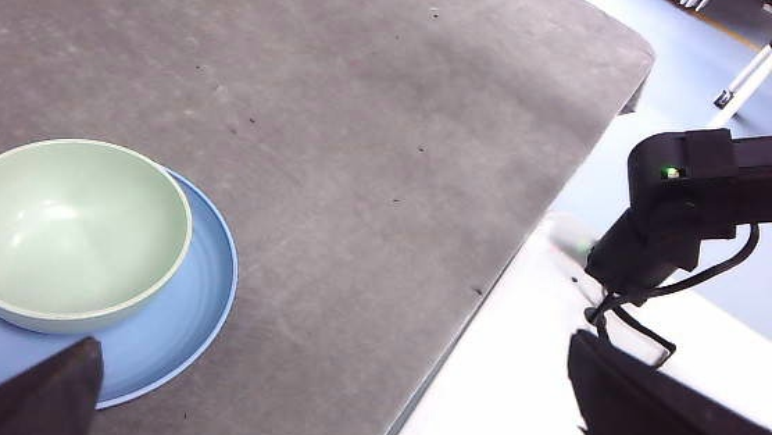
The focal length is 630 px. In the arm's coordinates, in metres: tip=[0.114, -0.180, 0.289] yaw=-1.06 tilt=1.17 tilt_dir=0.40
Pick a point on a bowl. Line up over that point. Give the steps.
Bowl: pixel (67, 230)
Where the gripper would land: below the picture
Offset right in the picture ~ -0.133 m
Offset up in the picture ~ 0.237 m
Picture right, in the arm's axes = (cos(yaw), sin(yaw)) = (cos(-1.06), sin(-1.06)) = (0.489, -0.872)
Picture up, in the arm's axes = (-sin(yaw), cos(yaw)) = (0.872, 0.489)
Move = offset right * picture right + offset up * picture up = -0.133 * (0.489, -0.872) + 0.237 * (0.872, 0.489) = (0.142, 0.232) m
Goal = tip + move = (0.114, -0.180) + (0.142, 0.232) = (0.256, 0.052) m
Length of the move = sqrt(0.142**2 + 0.232**2) = 0.272 m
Lined up to begin with (within 0.02 m)? 0.272 >= 0.02, so no
